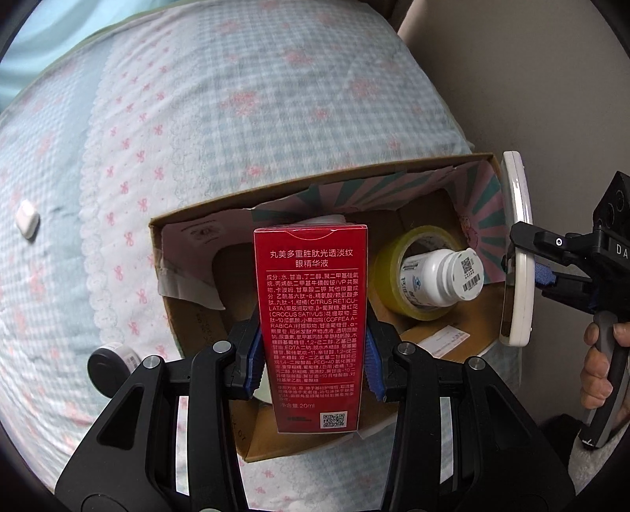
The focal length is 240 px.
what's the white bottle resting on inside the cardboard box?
the roll of tape
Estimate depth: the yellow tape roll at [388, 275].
roughly 8.6in
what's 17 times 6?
102
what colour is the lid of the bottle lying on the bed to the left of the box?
black
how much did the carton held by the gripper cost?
Can't tell, there's no price visible in the photo.
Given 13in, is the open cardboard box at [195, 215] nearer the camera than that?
yes
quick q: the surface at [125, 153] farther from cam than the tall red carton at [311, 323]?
yes
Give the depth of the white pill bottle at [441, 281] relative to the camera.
roughly 6.3in
